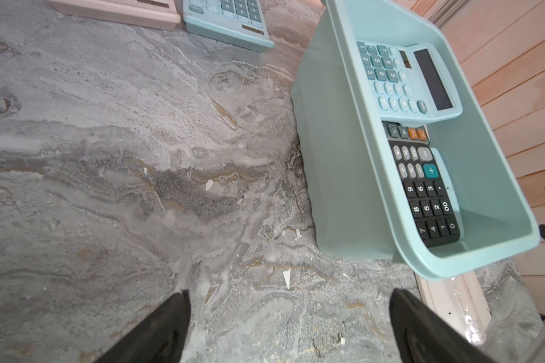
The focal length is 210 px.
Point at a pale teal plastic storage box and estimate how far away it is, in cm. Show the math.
Pixel: (361, 212)
Edges: (321, 17), (448, 277)
Apparent size = sqrt((448 - 321)^2 + (277 - 17)^2) = 289 px
Actual size: about 25.2 cm
Depth = focal length * actual size / apparent size = 210 * 25.2 / 289 = 18.3 cm
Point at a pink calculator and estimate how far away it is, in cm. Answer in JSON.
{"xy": [140, 5], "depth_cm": 24.4}
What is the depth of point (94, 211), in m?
0.186
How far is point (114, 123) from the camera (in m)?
0.215
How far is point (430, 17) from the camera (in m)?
0.594
